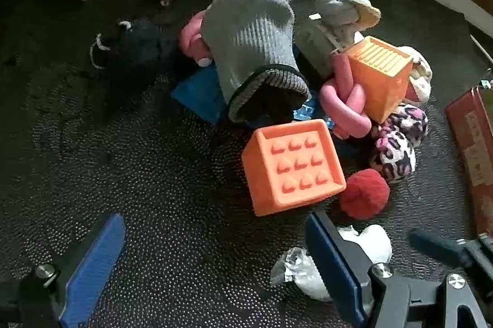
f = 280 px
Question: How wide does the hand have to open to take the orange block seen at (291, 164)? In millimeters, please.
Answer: Something like 64 mm.

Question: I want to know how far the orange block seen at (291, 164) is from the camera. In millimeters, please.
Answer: 172 mm or so.

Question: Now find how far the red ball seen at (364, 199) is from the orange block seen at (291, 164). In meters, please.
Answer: roughly 0.070 m

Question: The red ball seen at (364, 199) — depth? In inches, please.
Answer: Its depth is about 7.2 in.

